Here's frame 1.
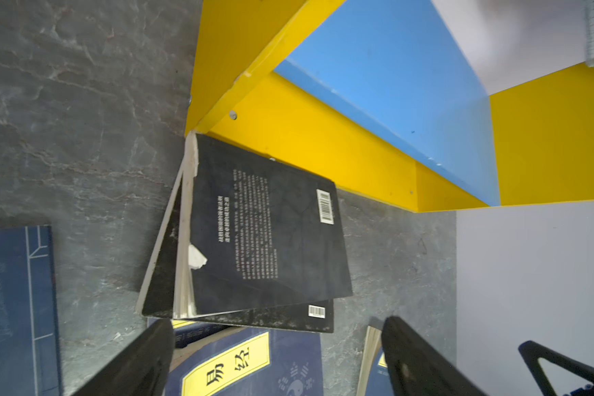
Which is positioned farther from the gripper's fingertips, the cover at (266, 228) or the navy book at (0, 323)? the navy book
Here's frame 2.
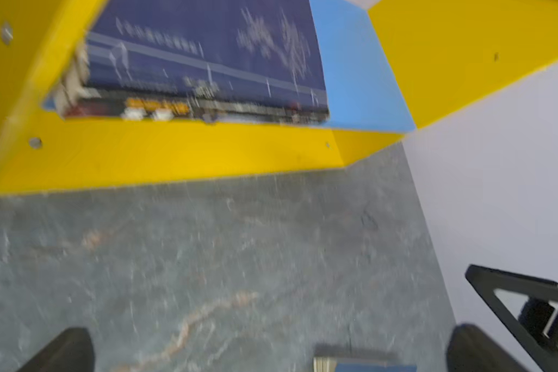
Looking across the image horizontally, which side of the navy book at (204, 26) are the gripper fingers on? right
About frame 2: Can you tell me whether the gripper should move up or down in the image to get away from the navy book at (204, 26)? down
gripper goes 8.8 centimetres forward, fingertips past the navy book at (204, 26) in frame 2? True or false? false
